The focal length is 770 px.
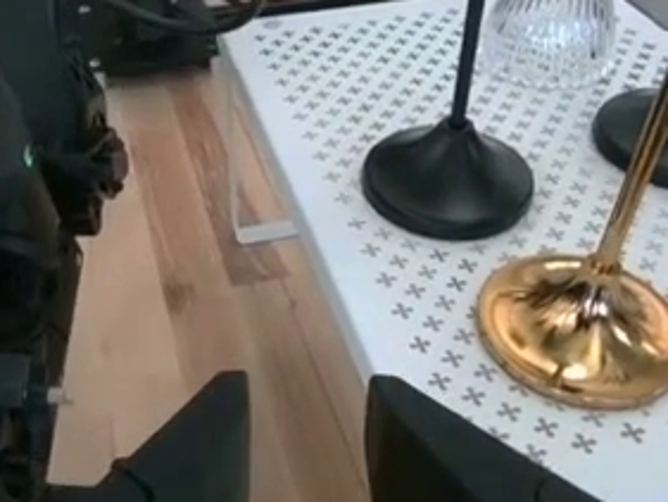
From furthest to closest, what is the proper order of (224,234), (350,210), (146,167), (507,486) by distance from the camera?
(146,167), (224,234), (350,210), (507,486)

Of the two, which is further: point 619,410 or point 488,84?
point 488,84

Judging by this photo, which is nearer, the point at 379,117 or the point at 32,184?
the point at 32,184

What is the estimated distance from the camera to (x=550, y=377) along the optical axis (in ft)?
0.82

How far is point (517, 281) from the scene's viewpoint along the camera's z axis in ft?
0.92

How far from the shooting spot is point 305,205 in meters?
0.32

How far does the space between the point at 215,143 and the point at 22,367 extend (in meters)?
0.39

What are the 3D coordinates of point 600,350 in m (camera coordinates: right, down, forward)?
(0.083, 0.032, 0.253)

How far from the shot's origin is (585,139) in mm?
363

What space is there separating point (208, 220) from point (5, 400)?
0.32 m

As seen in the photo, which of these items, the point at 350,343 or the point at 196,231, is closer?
the point at 350,343

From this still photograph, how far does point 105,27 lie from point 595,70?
1.502 ft

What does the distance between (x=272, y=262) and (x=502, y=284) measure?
26.3 cm

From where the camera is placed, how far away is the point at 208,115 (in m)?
0.66

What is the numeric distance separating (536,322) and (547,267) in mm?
29

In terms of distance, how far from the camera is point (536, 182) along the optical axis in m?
0.34

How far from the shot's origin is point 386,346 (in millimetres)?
262

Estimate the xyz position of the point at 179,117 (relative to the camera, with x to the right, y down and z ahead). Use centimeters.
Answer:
(-13.4, -11.4, 65.3)

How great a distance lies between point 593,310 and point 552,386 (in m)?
0.03

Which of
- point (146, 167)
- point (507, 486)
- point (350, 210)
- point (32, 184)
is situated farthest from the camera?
point (146, 167)

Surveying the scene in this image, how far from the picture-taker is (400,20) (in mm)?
445

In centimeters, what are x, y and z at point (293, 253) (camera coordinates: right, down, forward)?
(-2.9, 0.2, 53.1)

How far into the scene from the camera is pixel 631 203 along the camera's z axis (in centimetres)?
23.5
